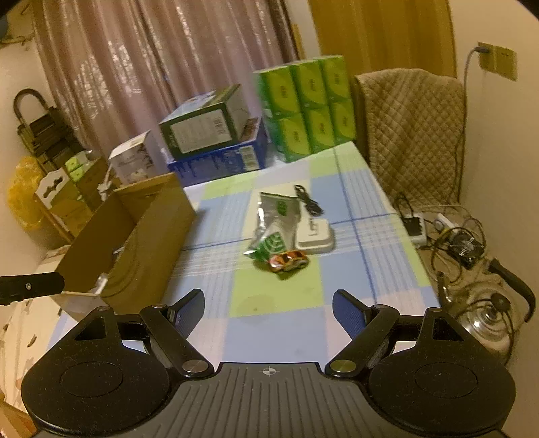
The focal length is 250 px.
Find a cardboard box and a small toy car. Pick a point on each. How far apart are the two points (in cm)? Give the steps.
Cardboard box: at (208, 122), depth ≈ 60.3 cm
Small toy car: at (289, 260), depth ≈ 39.7 cm
Offset across the image ≈ 38.3 cm
Depth offset = 60.3 - 39.7 = 20.6 cm
Total distance = √(offset across the image² + depth offset²) = √(38.3² + 20.6²) = 43.5 cm
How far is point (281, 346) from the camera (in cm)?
32.1
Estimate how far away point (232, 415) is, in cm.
4.1
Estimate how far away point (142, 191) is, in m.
0.567
